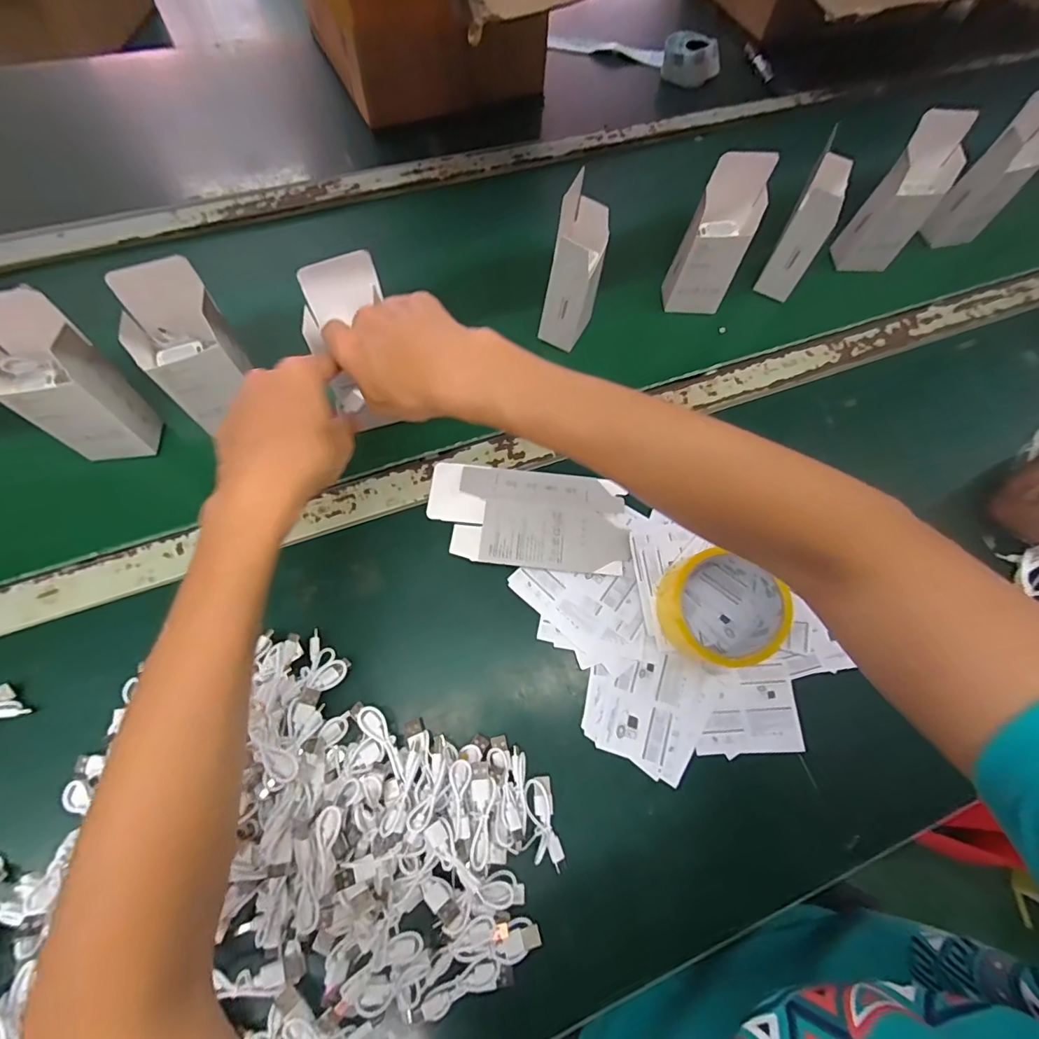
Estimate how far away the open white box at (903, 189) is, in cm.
57.8
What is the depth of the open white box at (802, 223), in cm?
55.8
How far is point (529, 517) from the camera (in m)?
0.459
